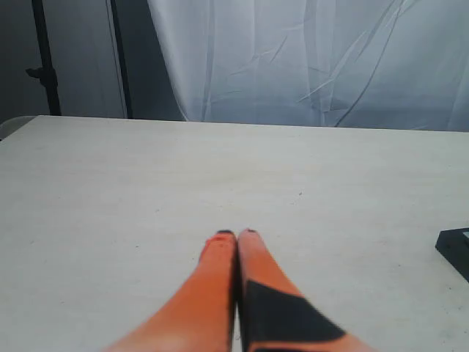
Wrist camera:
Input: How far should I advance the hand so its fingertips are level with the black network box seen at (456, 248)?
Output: approx. 220 mm
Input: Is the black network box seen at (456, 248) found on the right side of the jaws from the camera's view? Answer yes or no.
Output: yes
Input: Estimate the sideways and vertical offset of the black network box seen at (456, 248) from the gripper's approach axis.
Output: 229 mm right; 147 mm down
